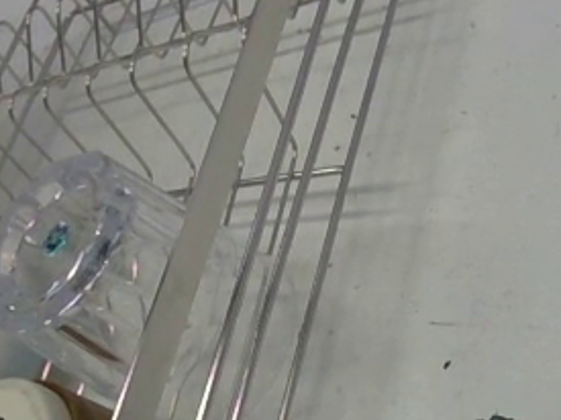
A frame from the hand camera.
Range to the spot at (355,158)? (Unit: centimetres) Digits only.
37.1

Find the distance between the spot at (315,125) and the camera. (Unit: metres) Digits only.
0.398

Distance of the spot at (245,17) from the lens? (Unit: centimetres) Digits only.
48.5

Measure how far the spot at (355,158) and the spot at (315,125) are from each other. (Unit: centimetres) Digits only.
3.7

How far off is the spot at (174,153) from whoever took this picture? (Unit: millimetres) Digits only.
454

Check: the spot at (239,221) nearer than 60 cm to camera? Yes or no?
Yes

